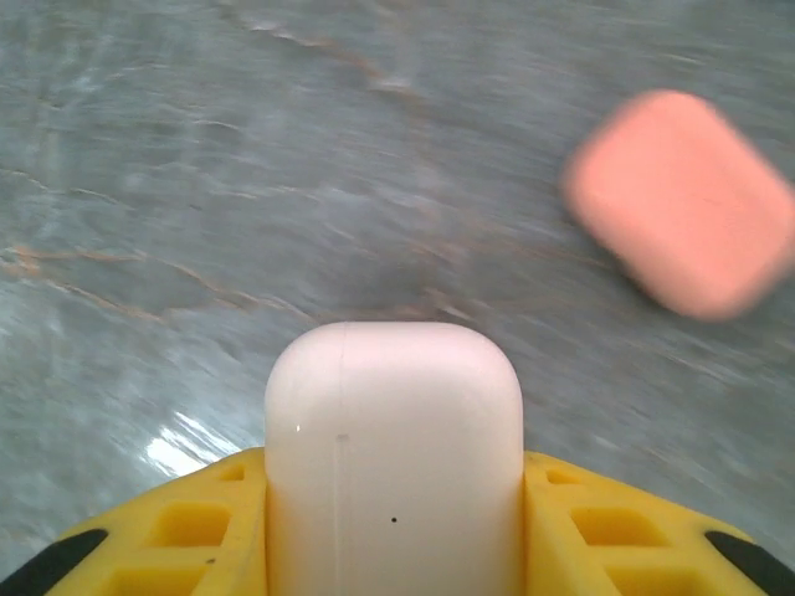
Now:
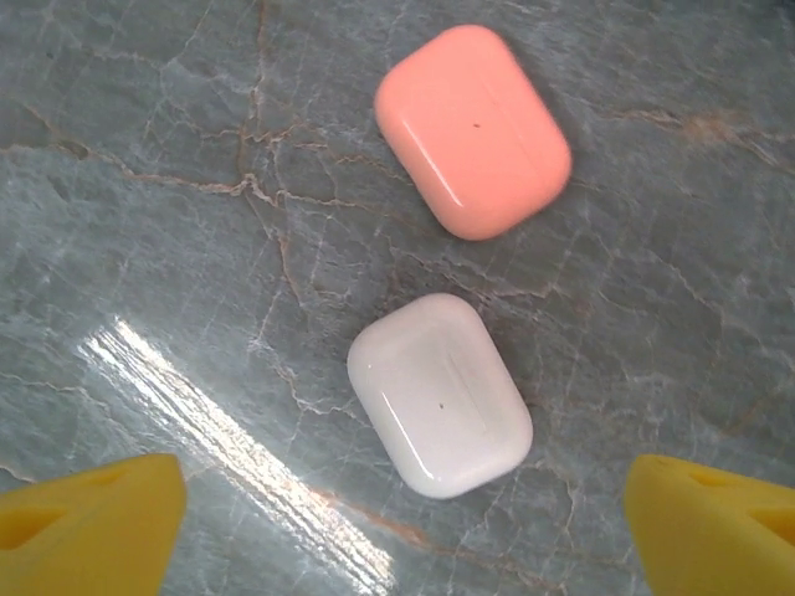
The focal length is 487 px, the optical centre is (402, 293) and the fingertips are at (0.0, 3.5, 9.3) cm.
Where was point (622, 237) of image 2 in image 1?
out of view
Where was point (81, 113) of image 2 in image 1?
[238, 262]
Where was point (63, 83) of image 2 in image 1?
[214, 233]
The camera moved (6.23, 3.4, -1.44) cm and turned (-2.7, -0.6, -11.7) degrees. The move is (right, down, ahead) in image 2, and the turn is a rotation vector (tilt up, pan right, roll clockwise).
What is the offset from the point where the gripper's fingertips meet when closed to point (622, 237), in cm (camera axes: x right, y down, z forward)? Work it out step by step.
Same point in image 1: out of view, so can't triangulate
Depth by eye ≈ 16.0 cm
Right of the camera = (x - centre x) · depth / focal length = (622 - 402) · 16.0 / 487 = 7.2 cm
Down from the camera = (y - centre y) · depth / focal length = (237 - 293) · 16.0 / 487 = -1.8 cm
From the fingertips = (right, down, depth) - fingertips = (7.2, -1.8, 16.0) - (0.0, 3.5, 9.3) = (7.2, -5.3, 6.7) cm
If I closed now, would that point be between the fingertips? no
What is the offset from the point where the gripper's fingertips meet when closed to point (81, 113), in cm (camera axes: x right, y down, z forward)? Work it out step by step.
Same point in image 1: (238, 262)
Lens distortion: small
Corrected for the turn = (238, 262) rotated by (2.7, 0.6, 11.7) degrees = (255, 207)
Parallax in x = 255 - 81 = 174 px
Pixels from centre = 255 - 402 = -147 px
Depth = (focal length · move right - pixels from centre · move ahead) / parallax = (487 · 6.23 - (-147) · (-1.44)) / 174 = (3034.01 - 211.68) / 174 = 2822.33 / 174 = 16.2 cm
Right of the camera ≈ -10.8 cm
Down from the camera ≈ -6.1 cm
From the fingertips = (right, down, depth) - fingertips = (-10.8, -6.1, 16.2) - (0.0, 3.5, 9.3) = (-10.8, -9.6, 6.9) cm
If I closed now, would that point be between the fingertips? no
